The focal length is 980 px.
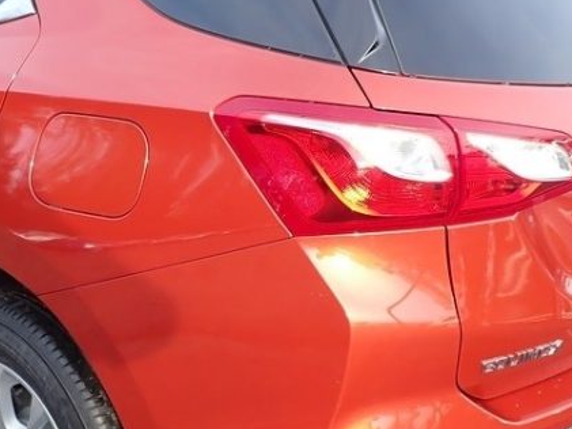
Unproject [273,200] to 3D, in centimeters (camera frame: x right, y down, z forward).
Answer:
(-2, -2, 165)

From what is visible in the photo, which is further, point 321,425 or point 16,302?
point 16,302

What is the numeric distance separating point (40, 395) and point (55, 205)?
0.42 metres

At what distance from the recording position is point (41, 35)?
6.58 ft

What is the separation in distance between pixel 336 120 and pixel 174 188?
1.04ft

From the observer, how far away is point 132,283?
1.80 m

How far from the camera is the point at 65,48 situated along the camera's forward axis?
1.96 metres

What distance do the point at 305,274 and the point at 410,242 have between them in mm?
183

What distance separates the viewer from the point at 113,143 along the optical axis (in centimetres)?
182

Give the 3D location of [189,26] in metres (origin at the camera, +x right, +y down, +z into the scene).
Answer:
(-0.18, -0.35, 1.84)

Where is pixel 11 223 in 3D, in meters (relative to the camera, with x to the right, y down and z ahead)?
(-0.56, 0.02, 1.97)

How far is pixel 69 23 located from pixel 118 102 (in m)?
0.27

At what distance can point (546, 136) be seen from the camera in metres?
1.76

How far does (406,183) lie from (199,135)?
14.4 inches

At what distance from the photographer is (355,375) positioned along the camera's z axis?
5.37ft

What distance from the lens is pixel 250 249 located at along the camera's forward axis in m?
1.67

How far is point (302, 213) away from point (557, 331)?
0.57 meters

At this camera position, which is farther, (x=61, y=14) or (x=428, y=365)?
(x=61, y=14)

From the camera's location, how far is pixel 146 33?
6.14ft

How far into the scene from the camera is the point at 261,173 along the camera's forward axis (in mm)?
1667

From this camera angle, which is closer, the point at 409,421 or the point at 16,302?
the point at 409,421
